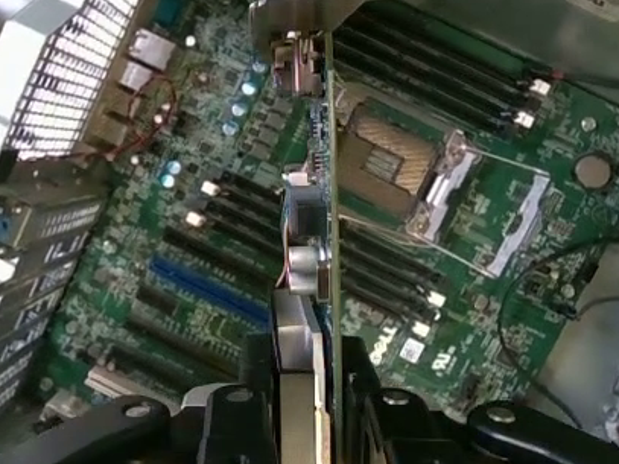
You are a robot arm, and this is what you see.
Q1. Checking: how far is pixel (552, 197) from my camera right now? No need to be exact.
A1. 14 inches

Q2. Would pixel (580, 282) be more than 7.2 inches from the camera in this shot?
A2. yes

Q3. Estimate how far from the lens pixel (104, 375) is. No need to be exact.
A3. 14 inches

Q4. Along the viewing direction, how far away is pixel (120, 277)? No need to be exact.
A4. 15 inches

